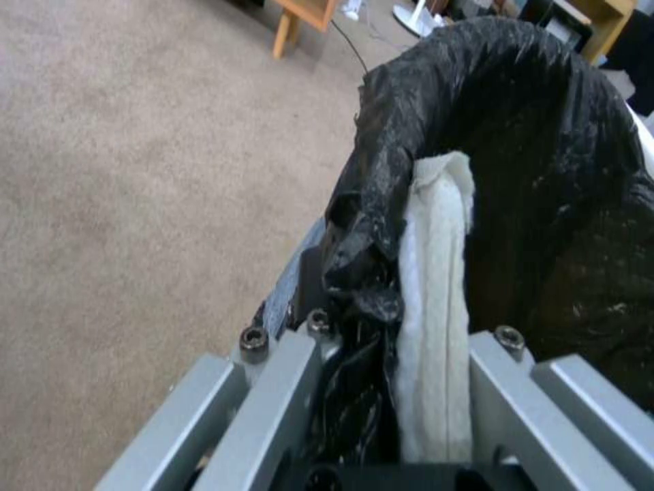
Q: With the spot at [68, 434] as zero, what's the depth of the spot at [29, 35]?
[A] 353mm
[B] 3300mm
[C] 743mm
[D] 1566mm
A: A
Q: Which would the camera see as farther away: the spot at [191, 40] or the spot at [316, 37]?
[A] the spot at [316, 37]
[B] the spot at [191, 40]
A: A
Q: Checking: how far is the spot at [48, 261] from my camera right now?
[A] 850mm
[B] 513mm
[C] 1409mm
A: B
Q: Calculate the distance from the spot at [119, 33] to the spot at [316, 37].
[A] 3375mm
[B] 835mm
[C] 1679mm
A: B
